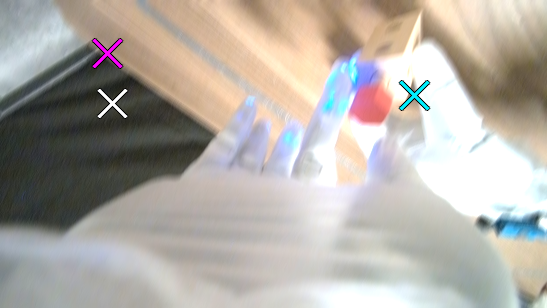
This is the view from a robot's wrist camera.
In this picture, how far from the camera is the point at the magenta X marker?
0.523 metres.

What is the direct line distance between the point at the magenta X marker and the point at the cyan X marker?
0.686 metres.

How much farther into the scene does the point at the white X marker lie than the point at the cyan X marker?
0.256 metres.

